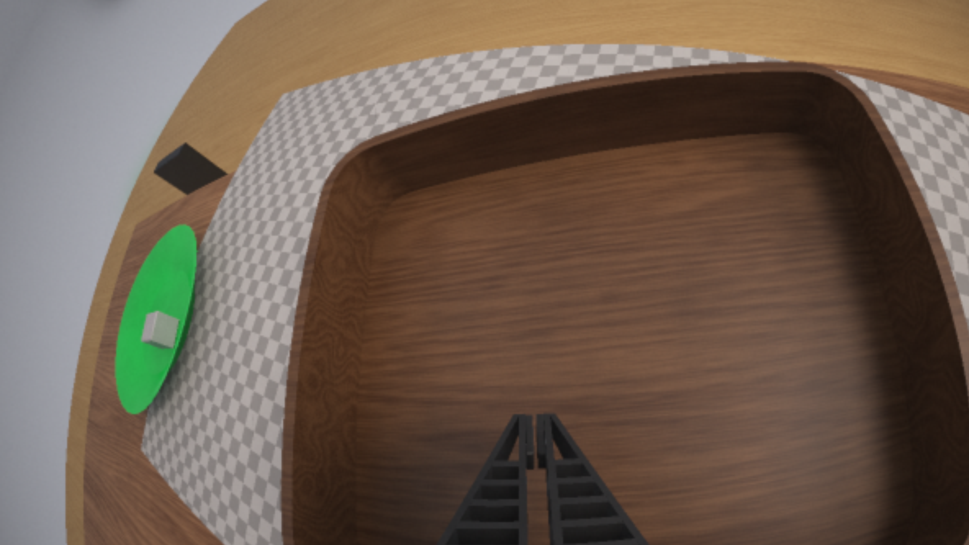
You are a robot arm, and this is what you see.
where's the surface at (473, 139) from the tool tip, lateral vertical and depth
Reply in plain English.
2.4 centimetres to the left, 7.2 centimetres up and 9.8 centimetres forward in the hand's frame.

How far is the block from the end effector fingertips? Tell me briefly.
Close to 29.9 centimetres.

What planar move lines the claw up with the tray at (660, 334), no forward motion? Tell me briefly.
4.8 centimetres to the right and 0.8 centimetres up, roughly.

